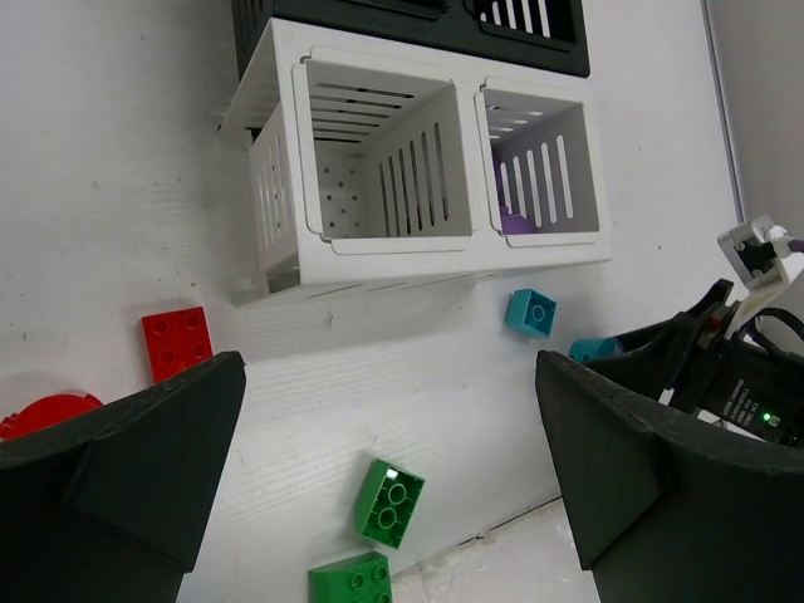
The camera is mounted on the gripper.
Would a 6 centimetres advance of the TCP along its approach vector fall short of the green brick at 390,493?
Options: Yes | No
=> No
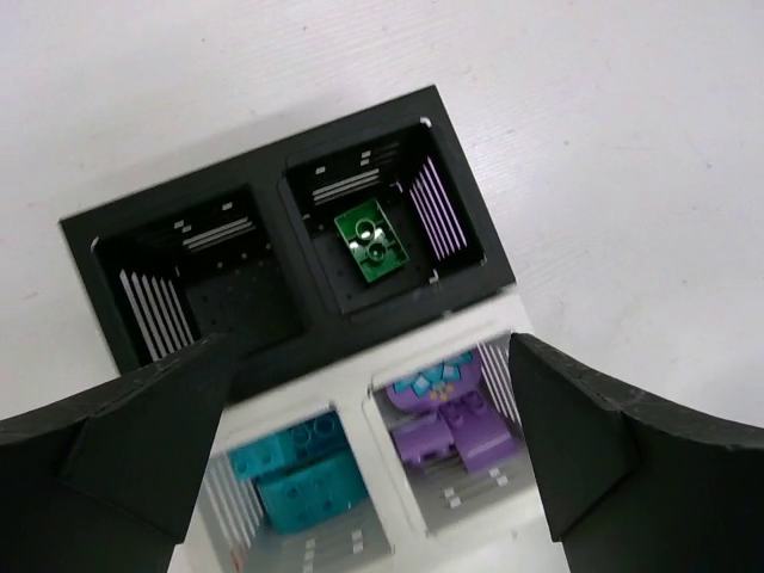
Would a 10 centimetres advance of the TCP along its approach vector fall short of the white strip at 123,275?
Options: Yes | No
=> No
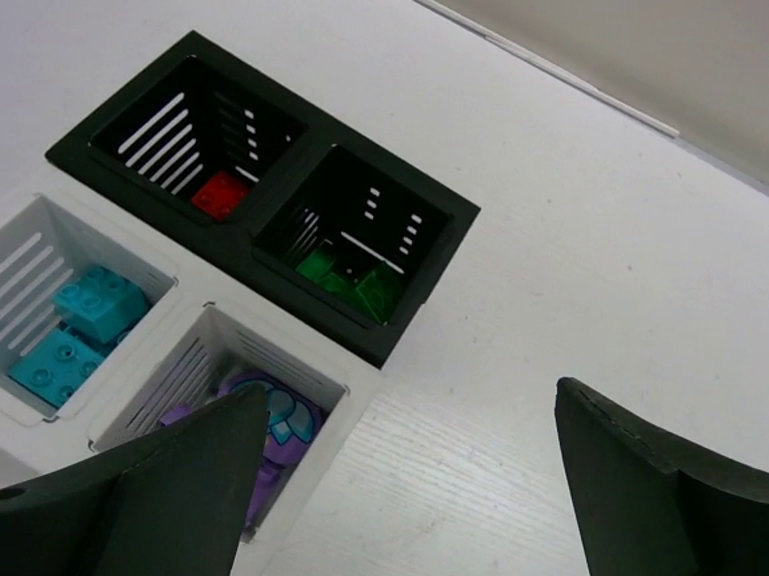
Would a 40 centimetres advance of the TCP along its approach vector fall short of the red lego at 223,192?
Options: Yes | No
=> No
